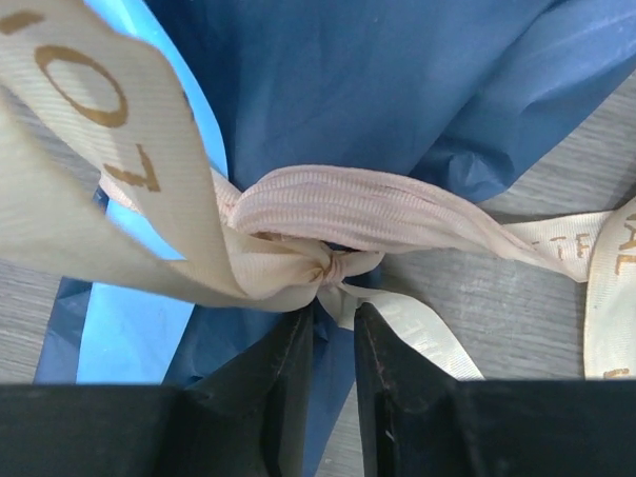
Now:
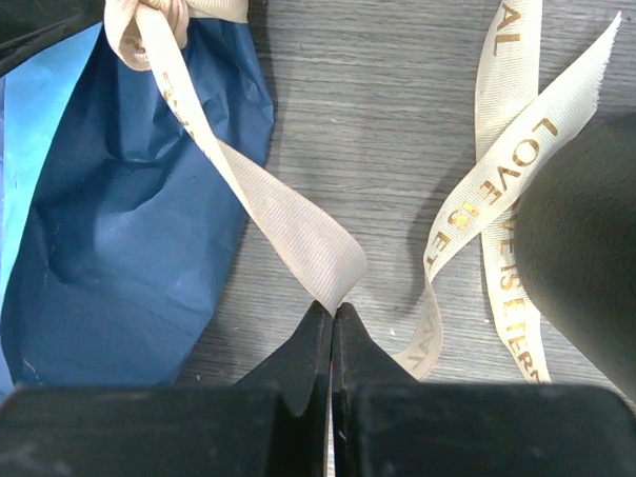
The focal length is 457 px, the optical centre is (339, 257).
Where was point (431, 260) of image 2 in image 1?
hidden
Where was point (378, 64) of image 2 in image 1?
[565, 205]
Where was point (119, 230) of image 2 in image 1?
hidden
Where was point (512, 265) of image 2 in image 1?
out of view
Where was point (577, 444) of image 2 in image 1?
on the gripper
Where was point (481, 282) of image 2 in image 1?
hidden
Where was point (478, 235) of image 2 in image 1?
hidden
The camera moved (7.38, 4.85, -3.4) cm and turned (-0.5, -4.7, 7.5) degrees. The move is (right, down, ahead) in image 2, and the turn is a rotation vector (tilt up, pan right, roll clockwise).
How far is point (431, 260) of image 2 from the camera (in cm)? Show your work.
Match in image 1: hidden, so can't triangulate
Estimated depth ≈ 20.4 cm
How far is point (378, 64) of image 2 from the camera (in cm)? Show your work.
Match in image 1: (565, 205)
Lens distortion: small
With the camera's turn undone = (565, 205) rotated by (0.5, 4.7, -7.5) degrees = (604, 166)
Parallax in x = 604 − 378 = 226 px
Pixels from centre = 604 − 339 = 265 px
Depth = (focal length × move right − pixels from centre × move ahead) ÷ parallax = (457 × 7.38 − 265 × (-3.4)) ÷ 226 = (3372.66 − (-901)) ÷ 226 = 4273.66 ÷ 226 = 18.9 cm
